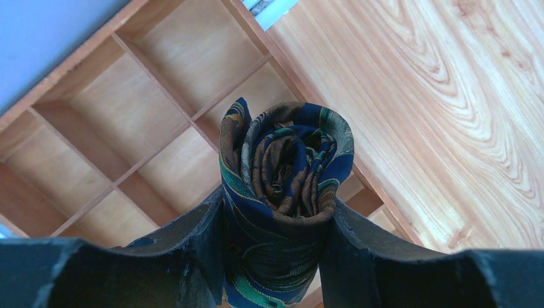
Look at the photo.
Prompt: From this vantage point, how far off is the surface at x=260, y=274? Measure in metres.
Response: 0.115 m

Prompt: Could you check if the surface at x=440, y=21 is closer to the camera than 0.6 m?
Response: yes

